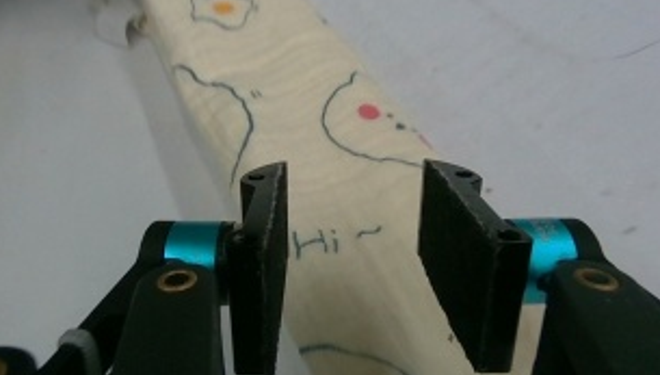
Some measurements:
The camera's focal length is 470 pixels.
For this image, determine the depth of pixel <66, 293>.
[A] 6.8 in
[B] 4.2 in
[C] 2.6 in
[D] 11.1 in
[A]
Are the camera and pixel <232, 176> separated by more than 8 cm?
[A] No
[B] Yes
[B]
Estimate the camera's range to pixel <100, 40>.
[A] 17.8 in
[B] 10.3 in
[B]
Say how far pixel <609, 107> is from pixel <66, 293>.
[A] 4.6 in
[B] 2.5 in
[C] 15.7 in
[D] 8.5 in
[D]
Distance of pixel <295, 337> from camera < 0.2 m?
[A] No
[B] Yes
[B]
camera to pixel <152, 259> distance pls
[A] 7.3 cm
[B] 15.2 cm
[A]
